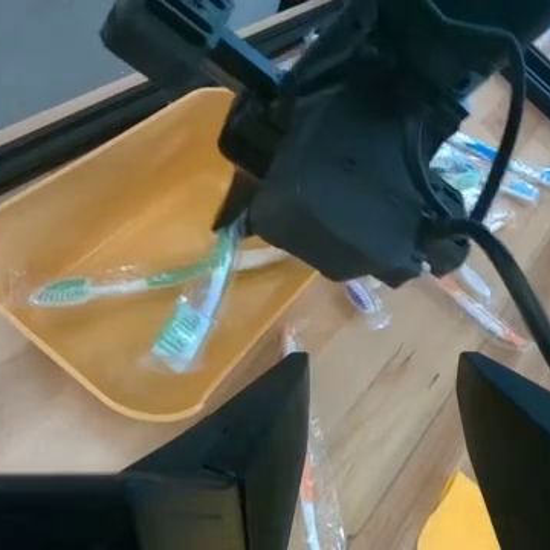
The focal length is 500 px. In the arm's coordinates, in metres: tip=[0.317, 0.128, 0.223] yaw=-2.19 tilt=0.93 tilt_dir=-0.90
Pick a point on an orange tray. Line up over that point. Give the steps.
Orange tray: pixel (121, 211)
Going straight down, the gripper lands at: (232, 493)
Offset right in the image ≈ -0.099 m
Offset up in the image ≈ 0.171 m
Image right, in the arm's axes = (cos(yaw), sin(yaw)) = (cos(-2.19), sin(-2.19)) = (-0.580, -0.814)
Image up, in the arm's axes = (-sin(yaw), cos(yaw)) = (0.814, -0.580)
Move = offset right × image right + offset up × image up = -0.099 × (-0.580, -0.814) + 0.171 × (0.814, -0.580) = (0.197, -0.019) m
Goal = tip + move = (0.317, 0.128) + (0.197, -0.019) = (0.514, 0.109) m
Length of the move = √(0.197² + (-0.019)²) = 0.198 m
Already lined up (within 0.02 m)? 0.198 ≥ 0.02, so no
